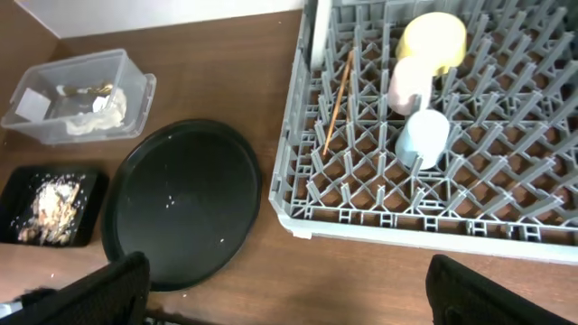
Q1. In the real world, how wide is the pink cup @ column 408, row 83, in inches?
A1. 2.5 inches

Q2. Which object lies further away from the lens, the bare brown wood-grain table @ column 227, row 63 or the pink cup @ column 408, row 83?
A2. the bare brown wood-grain table

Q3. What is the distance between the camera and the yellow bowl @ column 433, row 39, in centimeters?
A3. 49.9 centimeters

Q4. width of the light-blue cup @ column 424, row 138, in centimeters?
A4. 6.9 centimeters

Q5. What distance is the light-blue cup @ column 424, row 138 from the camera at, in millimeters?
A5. 421 millimeters

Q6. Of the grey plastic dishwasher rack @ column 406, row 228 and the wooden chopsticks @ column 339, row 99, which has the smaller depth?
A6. the grey plastic dishwasher rack

